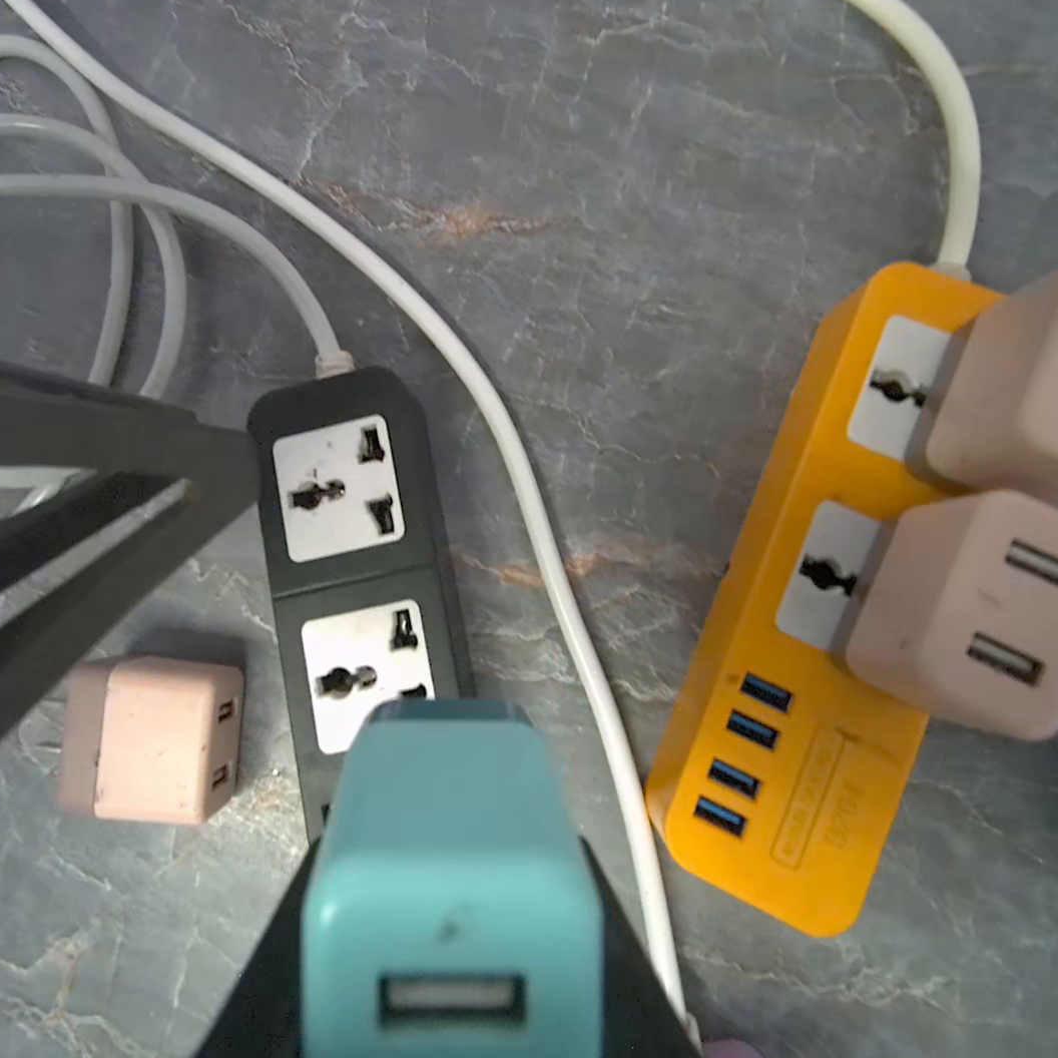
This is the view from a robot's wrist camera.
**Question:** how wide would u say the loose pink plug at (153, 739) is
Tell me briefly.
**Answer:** The loose pink plug at (153, 739): about 5.0 cm.

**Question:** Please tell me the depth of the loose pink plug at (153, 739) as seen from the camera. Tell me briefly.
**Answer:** Roughly 19.6 cm from the viewpoint.

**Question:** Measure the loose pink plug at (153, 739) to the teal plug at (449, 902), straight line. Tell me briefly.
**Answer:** Close to 16.6 cm.

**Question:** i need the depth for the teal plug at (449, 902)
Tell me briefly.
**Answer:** It's roughly 5.7 cm from the lens.

